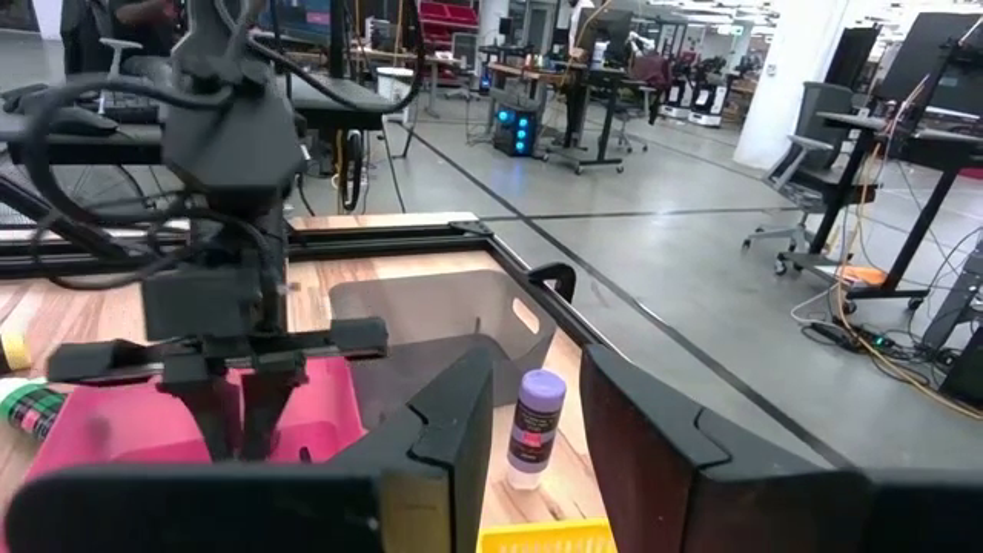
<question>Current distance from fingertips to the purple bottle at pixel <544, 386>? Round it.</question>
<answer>26 cm</answer>
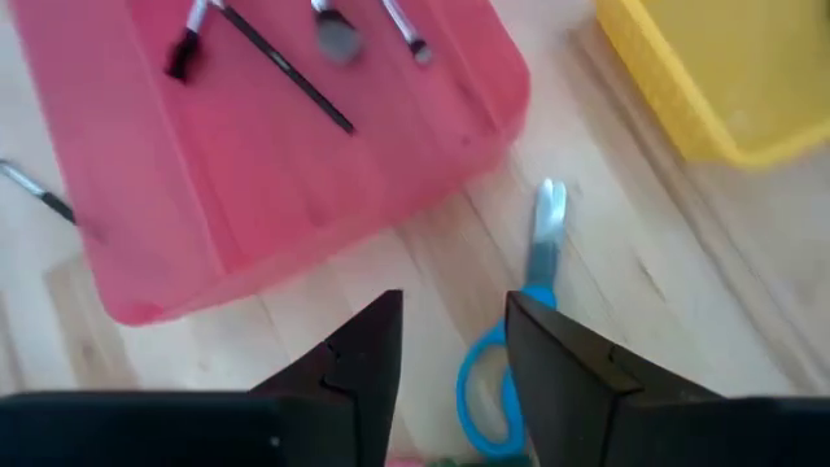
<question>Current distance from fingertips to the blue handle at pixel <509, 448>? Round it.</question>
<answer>11 cm</answer>
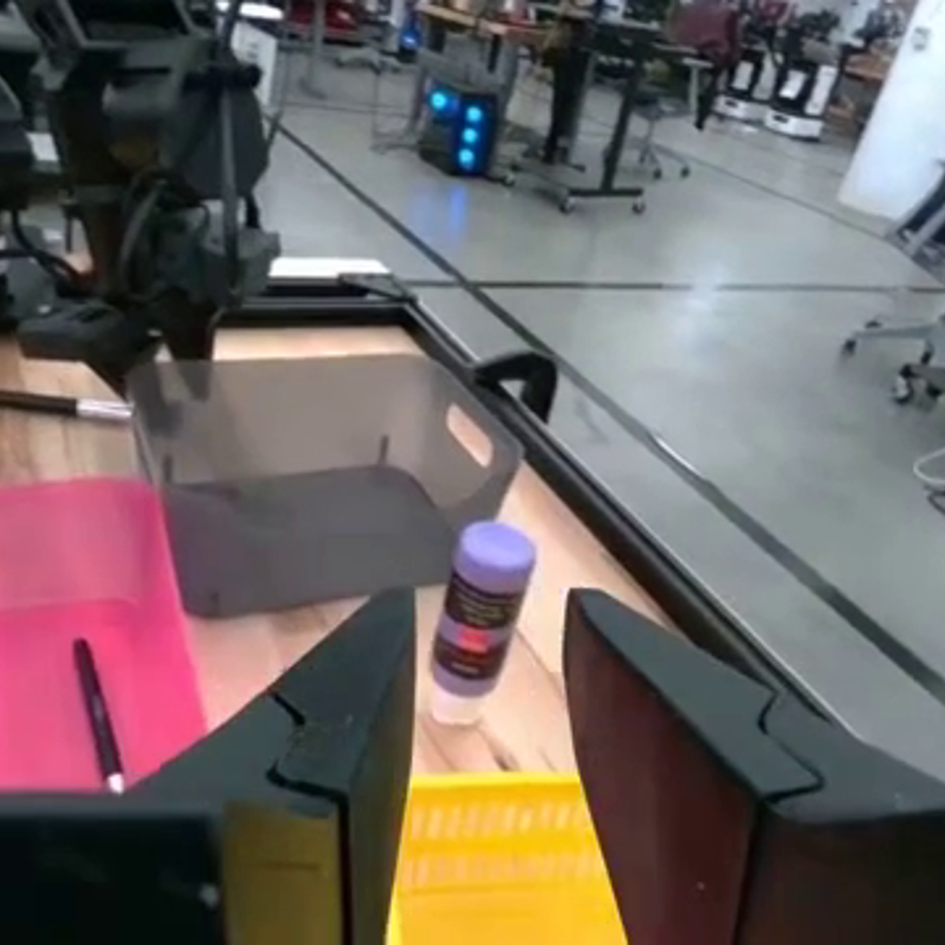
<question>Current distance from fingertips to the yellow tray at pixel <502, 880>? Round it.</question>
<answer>26 cm</answer>
